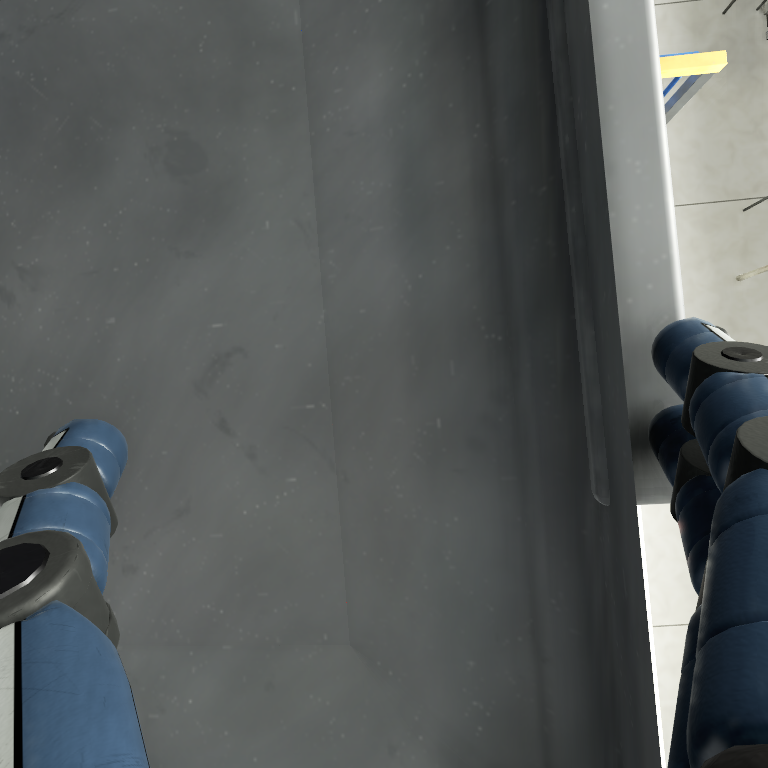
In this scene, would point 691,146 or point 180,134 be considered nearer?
point 180,134

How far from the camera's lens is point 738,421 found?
79 mm

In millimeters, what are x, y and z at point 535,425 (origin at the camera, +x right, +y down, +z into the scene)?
(52, 14, 172)

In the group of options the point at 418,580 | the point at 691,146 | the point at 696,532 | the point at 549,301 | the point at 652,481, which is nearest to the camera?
the point at 696,532

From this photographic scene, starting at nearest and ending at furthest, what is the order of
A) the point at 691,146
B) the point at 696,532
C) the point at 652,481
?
the point at 696,532 → the point at 652,481 → the point at 691,146

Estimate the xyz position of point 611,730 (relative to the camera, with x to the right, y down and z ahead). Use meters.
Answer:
(0.070, 0.106, 0.154)

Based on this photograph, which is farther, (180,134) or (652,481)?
(180,134)

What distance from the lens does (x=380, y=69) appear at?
0.195 meters

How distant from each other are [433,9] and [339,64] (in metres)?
0.040

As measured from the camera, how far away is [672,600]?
29.029ft

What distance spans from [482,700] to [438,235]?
170 mm

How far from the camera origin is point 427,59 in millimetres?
189

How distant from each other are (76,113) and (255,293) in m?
0.117

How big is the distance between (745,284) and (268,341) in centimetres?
1099.5

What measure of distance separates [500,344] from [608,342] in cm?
5.4

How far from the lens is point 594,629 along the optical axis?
15.7 centimetres

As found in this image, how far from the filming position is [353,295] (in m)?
0.198

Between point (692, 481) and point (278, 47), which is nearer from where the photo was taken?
point (692, 481)

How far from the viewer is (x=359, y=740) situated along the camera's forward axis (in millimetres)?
191

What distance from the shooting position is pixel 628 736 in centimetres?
14.2

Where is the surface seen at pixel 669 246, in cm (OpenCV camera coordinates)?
(7.8, -3.8, 13.8)

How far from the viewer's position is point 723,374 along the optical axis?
0.092 meters

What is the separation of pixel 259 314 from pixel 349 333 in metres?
0.039
